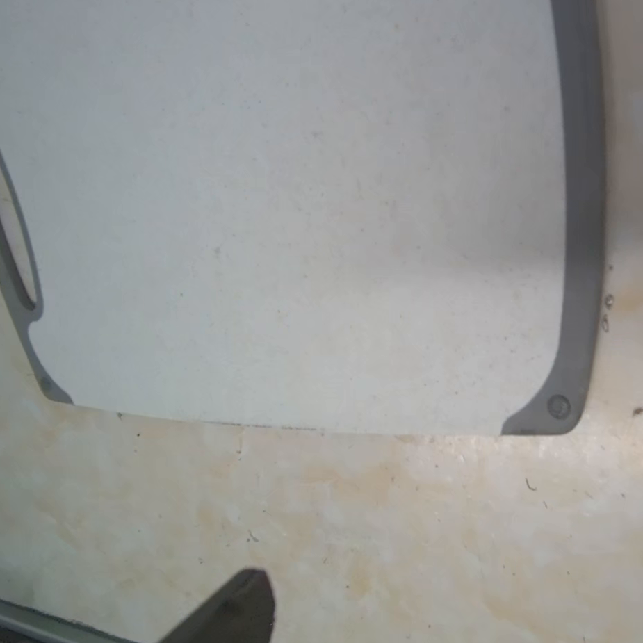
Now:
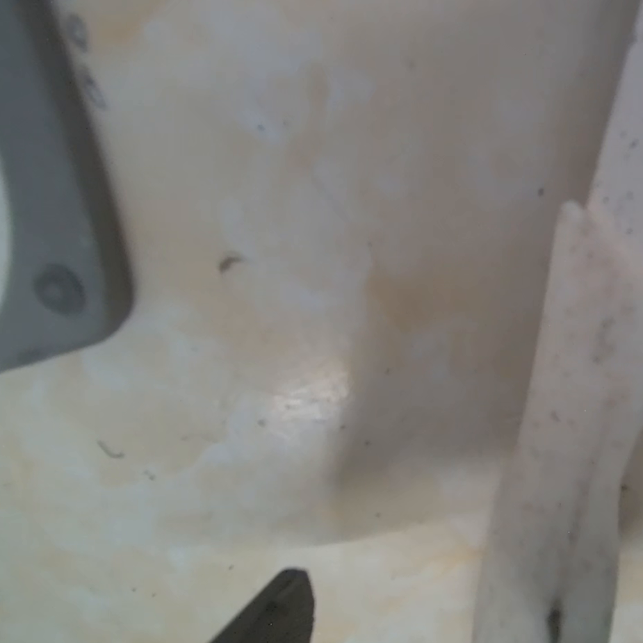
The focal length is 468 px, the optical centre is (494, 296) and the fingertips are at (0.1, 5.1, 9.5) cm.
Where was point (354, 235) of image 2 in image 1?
out of view
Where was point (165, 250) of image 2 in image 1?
[607, 398]
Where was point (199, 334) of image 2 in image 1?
[608, 442]
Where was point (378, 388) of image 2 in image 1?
out of view
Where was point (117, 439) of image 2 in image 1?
[537, 481]
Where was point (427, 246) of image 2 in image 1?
out of view
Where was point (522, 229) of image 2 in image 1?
out of view
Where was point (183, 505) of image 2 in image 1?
[556, 527]
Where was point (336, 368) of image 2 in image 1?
out of view
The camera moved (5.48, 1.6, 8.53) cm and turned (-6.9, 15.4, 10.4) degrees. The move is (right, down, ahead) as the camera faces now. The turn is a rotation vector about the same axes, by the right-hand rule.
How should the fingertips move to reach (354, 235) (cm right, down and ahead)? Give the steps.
Match in image 1: out of view, so can't triangulate
Estimated depth ≈ 7.8 cm
Right of the camera = (x − centre x) × depth ÷ focal length = (354 − 494) × 7.8 ÷ 468 = -2.3 cm
Down from the camera = (y − centre y) × depth ÷ focal length = (235 − 296) × 7.8 ÷ 468 = -1.0 cm
Offset = (right, down, depth) − fingertips = (-2.3, -1.0, 7.8) − (0.1, 5.1, 9.5) = (-2.4, -6.1, -1.7) cm
Would closing now pinch that exact spot? no
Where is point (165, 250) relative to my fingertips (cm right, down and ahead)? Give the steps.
Match in image 1: (607, 398)
Lens distortion: small
Corrected for the turn = (607, 398) rotated by (6.9, -15.4, -10.4) degrees = (489, 328)
Parallax in x = 489 − 165 = 324 px
Pixels from centre = 489 − 494 = -5 px
Depth = (focal length × move right − pixels from centre × move ahead) ÷ parallax = (468 × 5.48 − (-5) × 8.53) ÷ 324 = (2564.64 − (-42.65)) ÷ 324 = 2607.29 ÷ 324 = 8.0 cm
Right of the camera = (x − centre x) × depth ÷ focal length = (165 − 494) × 8.0 ÷ 468 = -5.6 cm
Down from the camera = (y − centre y) × depth ÷ focal length = (250 − 296) × 8.0 ÷ 468 = -0.8 cm
Offset = (right, down, depth) − fingertips = (-5.6, -0.8, 8.0) − (0.1, 5.1, 9.5) = (-5.7, -5.9, -1.5) cm
Would closing now pinch that exact spot? no
